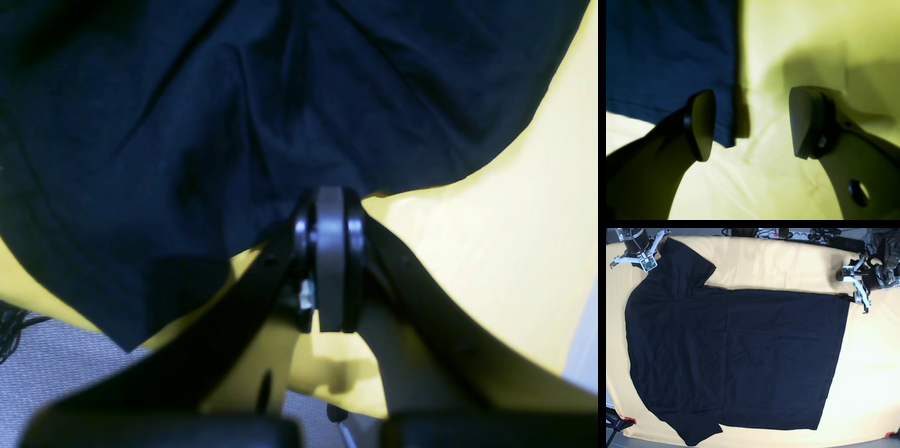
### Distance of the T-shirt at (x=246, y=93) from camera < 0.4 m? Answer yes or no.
yes

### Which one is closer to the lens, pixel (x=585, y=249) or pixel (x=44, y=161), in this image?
pixel (x=44, y=161)

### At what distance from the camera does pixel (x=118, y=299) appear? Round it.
0.16 m

